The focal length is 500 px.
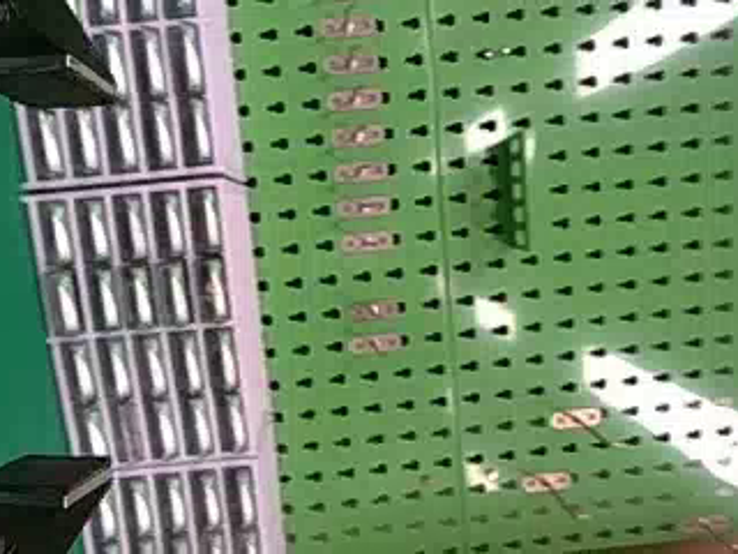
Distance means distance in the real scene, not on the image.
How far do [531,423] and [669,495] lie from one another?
0.260 m

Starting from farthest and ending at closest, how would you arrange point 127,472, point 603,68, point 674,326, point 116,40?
point 674,326
point 603,68
point 127,472
point 116,40

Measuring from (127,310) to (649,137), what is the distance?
745mm

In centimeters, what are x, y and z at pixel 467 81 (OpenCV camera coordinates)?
(13.9, -27.7, 71.2)

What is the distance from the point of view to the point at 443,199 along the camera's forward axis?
727mm

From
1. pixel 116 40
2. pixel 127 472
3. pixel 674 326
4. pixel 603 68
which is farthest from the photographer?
pixel 674 326

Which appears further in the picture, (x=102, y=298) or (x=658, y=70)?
(x=658, y=70)

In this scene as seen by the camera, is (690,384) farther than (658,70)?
Yes

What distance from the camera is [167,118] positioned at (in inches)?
21.46

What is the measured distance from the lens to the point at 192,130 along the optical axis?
54.9cm

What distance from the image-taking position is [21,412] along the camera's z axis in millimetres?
517

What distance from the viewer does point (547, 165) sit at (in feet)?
2.398

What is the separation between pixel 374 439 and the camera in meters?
0.769

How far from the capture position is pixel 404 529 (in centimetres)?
77.6

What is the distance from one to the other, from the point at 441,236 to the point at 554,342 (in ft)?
0.779

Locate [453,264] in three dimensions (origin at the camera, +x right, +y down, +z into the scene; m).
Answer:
(0.123, -0.018, 0.737)

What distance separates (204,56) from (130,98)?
0.308ft

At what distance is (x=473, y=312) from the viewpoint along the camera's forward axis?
747mm

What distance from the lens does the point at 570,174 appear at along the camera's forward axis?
0.734 meters

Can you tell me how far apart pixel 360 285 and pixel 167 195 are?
29.9 cm

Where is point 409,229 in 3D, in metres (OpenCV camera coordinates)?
(0.058, -0.068, 0.728)

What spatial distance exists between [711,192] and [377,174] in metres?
0.498

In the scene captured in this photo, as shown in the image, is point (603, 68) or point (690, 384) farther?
point (690, 384)
